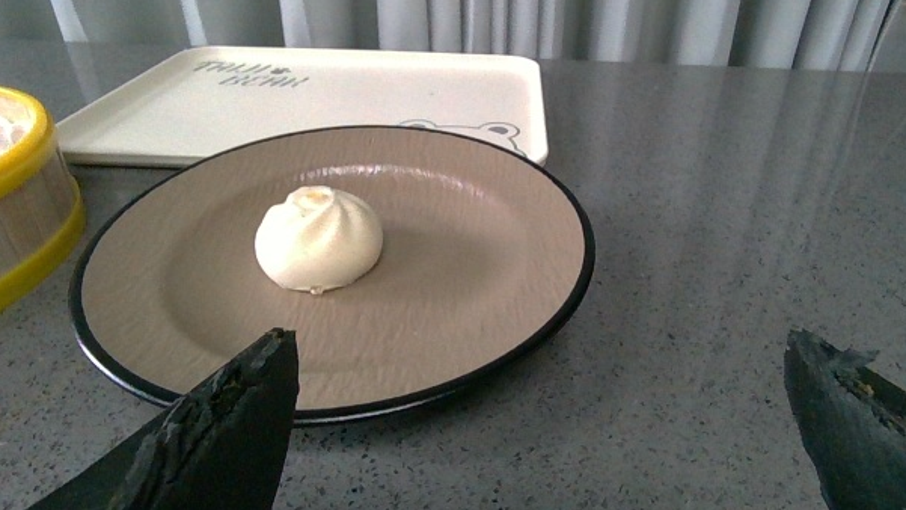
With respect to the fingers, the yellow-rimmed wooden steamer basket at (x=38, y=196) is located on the left.
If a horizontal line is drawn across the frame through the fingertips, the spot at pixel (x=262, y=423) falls below it.
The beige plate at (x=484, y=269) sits 19.0cm from the gripper's fingertips.
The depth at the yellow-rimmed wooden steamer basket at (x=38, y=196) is 31.6cm.
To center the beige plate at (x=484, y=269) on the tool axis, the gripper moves 0.6cm left and 9.9cm down.
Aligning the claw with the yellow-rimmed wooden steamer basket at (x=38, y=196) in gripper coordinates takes 24.3cm left and 8.1cm down.
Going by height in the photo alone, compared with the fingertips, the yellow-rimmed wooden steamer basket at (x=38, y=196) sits higher.
